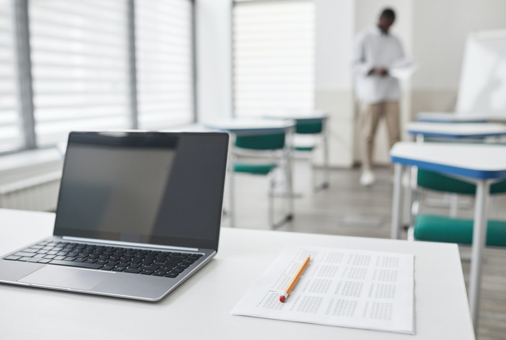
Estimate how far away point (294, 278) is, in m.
0.704
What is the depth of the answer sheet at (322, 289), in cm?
68.3
